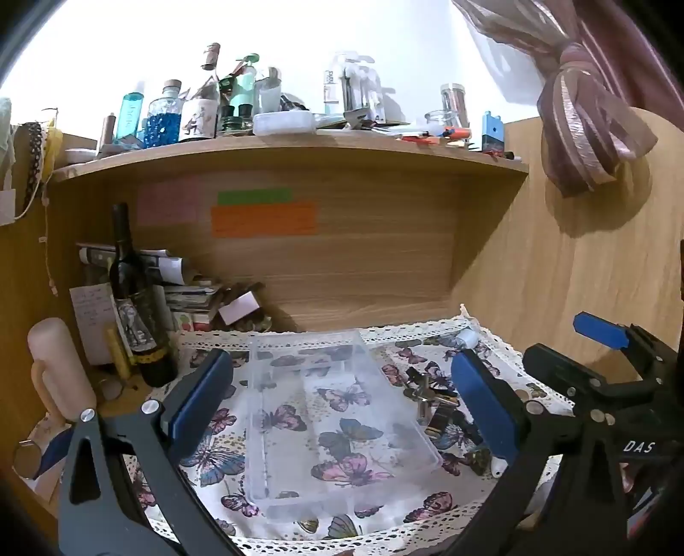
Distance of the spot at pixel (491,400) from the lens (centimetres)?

About 7.1 cm.

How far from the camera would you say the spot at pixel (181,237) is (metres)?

The depth is 0.452 m.

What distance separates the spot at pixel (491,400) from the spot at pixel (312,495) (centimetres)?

I get 23.2 cm.

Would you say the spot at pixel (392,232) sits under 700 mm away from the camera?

yes

